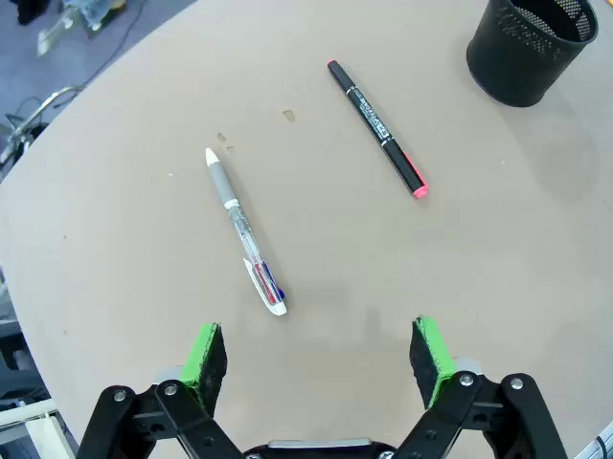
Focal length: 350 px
The point at [166, 400] and the silvery-white pen located at [243, 233] are 6.6 in apart.
The point at [405, 191] and the black marker located at [376, 127] are 2.1 in apart.
The point at [147, 261] is at a depth of 10.7 in.
Relative to the camera, the point at [166, 400] sits at a depth of 3.7 in.
